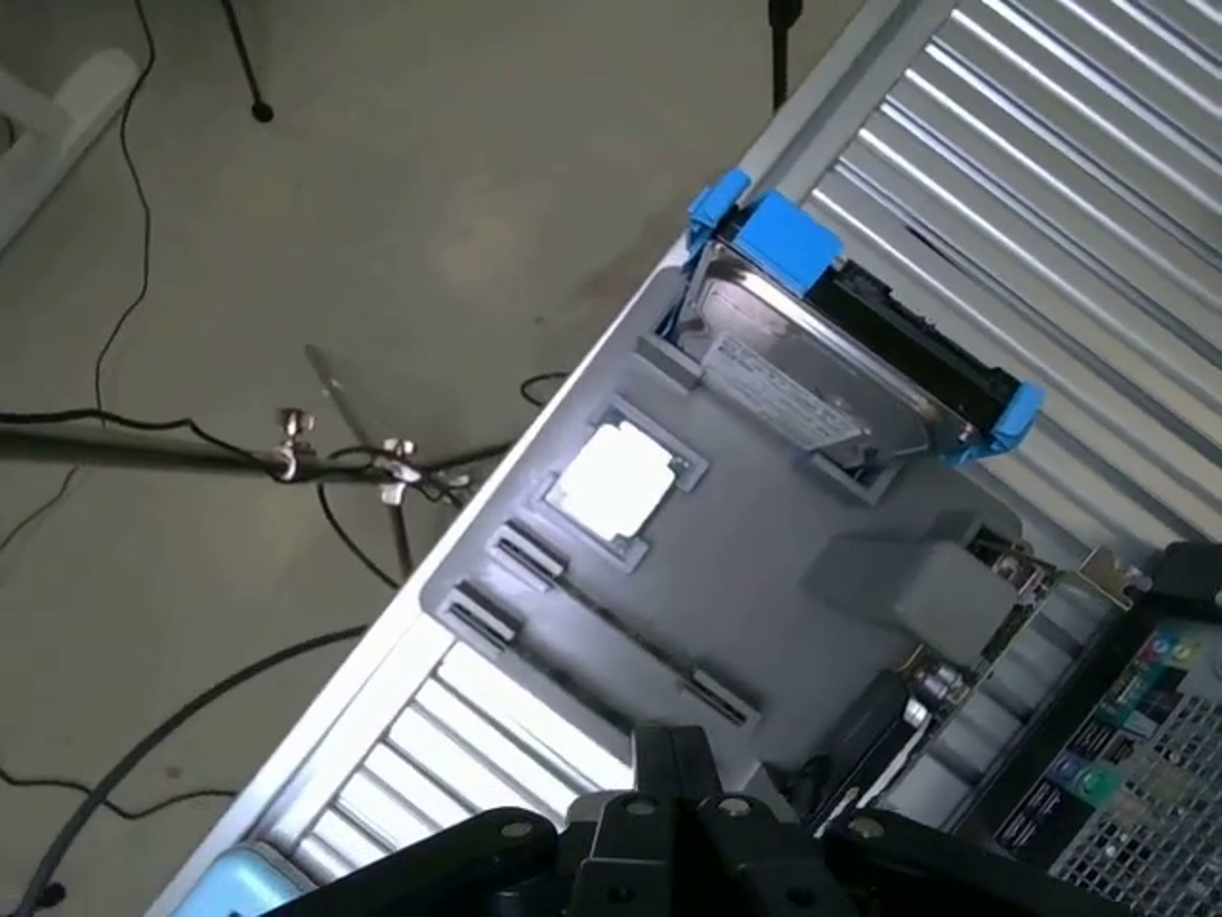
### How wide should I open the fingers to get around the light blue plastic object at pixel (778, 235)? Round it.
3 cm

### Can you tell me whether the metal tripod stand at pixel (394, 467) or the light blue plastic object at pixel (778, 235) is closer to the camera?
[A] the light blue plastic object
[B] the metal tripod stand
A

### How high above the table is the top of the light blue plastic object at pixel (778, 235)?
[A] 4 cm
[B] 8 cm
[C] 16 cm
C

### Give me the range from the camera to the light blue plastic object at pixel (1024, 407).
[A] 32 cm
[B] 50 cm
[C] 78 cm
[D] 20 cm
D

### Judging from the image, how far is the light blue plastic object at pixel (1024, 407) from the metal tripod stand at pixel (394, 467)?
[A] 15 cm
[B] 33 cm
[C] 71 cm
C

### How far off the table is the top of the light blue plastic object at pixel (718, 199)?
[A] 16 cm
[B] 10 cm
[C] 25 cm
A

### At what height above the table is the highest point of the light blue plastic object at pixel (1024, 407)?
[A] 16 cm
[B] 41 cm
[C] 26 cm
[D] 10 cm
A

